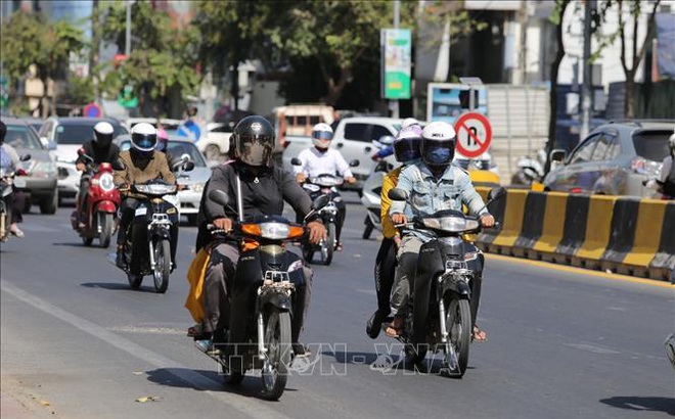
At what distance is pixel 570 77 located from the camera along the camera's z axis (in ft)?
178

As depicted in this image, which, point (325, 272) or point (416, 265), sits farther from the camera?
point (325, 272)

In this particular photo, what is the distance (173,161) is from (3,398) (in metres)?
8.14

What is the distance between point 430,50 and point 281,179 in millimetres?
51217

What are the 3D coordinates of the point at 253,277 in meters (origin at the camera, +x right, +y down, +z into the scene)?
(-0.48, 0.38, 9.20)

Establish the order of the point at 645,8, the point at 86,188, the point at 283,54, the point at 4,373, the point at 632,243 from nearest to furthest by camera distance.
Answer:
the point at 4,373 < the point at 632,243 < the point at 86,188 < the point at 645,8 < the point at 283,54

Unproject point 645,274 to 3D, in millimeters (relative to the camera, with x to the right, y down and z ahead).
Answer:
(3500, 737, 18547)

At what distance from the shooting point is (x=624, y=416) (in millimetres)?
9180

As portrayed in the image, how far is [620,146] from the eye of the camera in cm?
2186

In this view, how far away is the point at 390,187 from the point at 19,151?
20.9 meters

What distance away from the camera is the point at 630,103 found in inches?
1554

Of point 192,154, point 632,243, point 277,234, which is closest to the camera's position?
point 277,234

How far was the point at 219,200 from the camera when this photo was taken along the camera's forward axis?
30.2 feet

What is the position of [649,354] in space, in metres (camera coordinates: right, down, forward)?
(2.31, 1.07, 12.08)

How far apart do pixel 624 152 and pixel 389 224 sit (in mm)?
11245

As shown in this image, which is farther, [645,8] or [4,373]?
[645,8]

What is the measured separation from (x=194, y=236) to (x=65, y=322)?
1159cm

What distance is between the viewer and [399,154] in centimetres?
1140

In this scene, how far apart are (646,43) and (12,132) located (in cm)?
1491

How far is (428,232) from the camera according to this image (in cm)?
1087

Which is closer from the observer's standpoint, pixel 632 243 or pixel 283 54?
pixel 632 243

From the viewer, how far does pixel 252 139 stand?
9.62m

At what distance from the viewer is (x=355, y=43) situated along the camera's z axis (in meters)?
57.9
